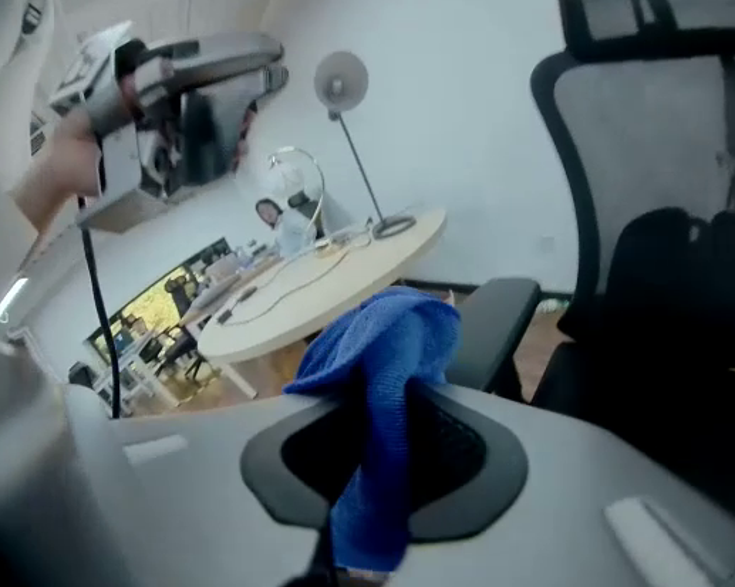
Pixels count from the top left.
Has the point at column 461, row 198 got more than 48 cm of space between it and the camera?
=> Yes.
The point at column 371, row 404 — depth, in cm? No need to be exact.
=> ~9 cm.
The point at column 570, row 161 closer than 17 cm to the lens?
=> No.
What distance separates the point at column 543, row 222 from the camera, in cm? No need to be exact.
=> ~73 cm.
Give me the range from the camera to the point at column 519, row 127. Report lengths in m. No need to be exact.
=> ~0.58 m.
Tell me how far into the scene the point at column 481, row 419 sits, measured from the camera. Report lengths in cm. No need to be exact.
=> ~6 cm.
